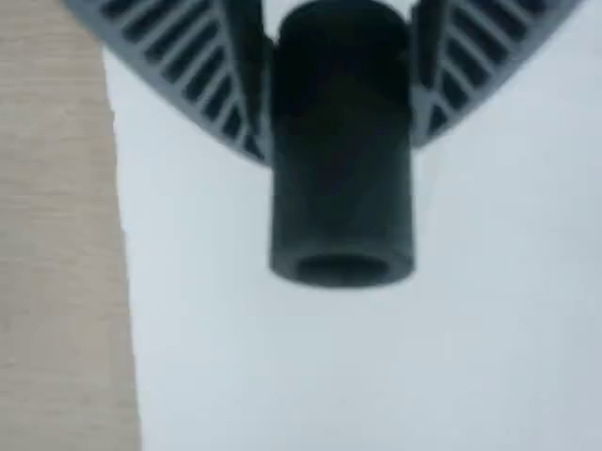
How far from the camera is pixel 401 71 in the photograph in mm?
65

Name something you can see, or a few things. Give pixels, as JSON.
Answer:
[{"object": "black cylindrical sleeve", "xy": [343, 188]}]
